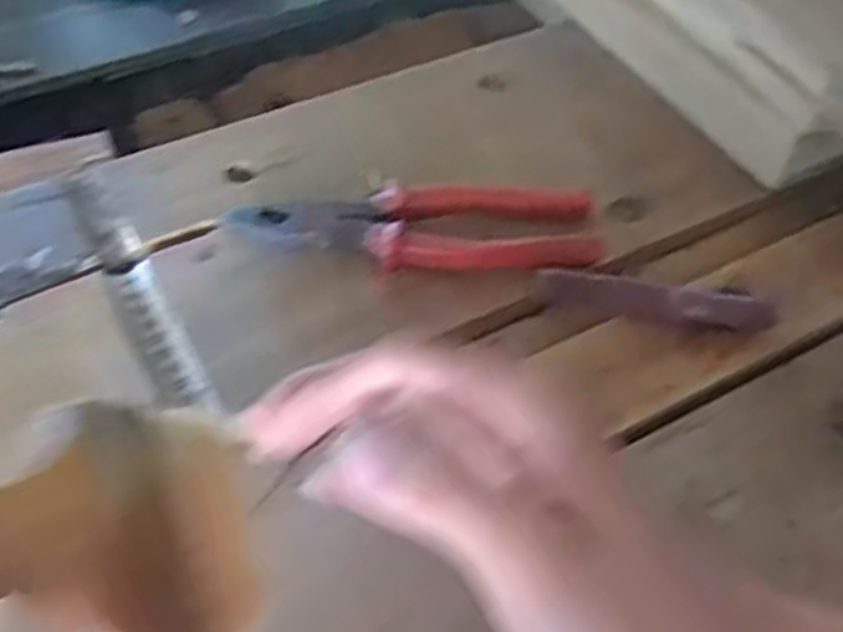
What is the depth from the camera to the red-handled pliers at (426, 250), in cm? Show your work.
Edge pixels: (221, 219), (586, 216)
Actual size across the line of sight ≈ 18.1 cm
Apparent size = √((586 - 221)² + (219 - 216)²) = 365 px
Focal length ≈ 900 px
Distance = focal length · actual size / apparent size = 900 · 18.1 / 365 = 44.6 cm
